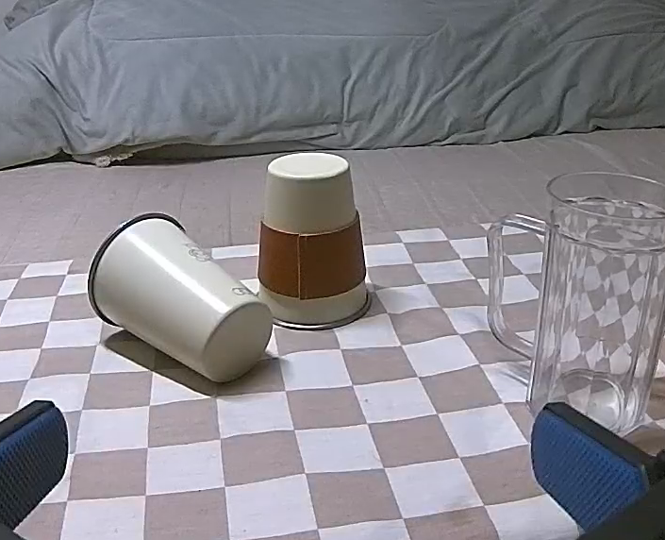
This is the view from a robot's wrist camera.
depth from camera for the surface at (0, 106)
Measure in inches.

approximately 39.6 inches

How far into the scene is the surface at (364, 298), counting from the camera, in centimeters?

approximately 50.5 centimeters

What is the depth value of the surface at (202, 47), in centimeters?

approximately 110.5 centimeters

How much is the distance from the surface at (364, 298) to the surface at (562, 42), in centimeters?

approximately 96.3 centimeters

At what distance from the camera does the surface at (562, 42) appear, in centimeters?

approximately 124.5 centimeters

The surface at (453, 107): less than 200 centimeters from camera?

yes

